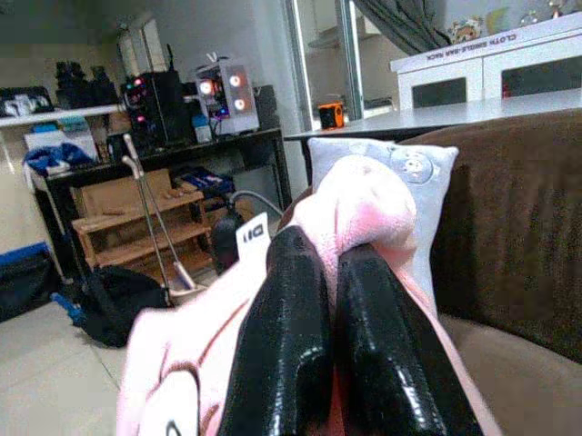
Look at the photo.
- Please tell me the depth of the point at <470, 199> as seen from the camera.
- Approximately 0.667 m
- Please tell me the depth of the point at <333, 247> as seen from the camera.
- Approximately 0.084 m
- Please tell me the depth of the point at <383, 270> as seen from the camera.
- Approximately 0.075 m
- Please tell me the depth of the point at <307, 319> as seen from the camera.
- Approximately 0.063 m
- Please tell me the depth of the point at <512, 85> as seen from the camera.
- Approximately 1.315 m
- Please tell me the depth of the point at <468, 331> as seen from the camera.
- Approximately 0.636 m
